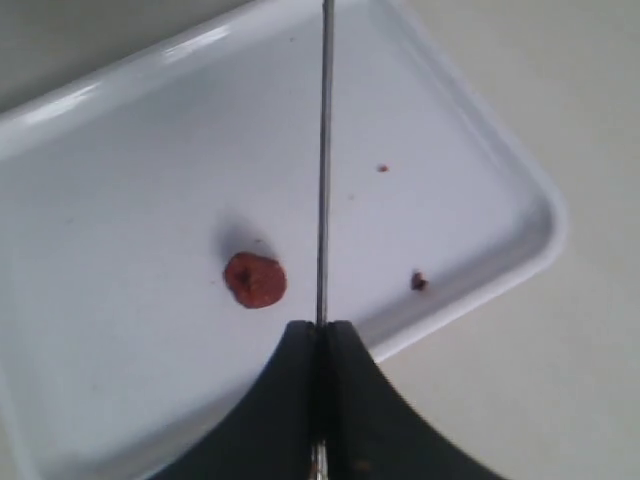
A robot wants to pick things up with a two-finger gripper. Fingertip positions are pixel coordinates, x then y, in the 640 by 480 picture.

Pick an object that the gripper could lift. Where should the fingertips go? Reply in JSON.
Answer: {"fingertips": [[216, 318], [300, 253]]}

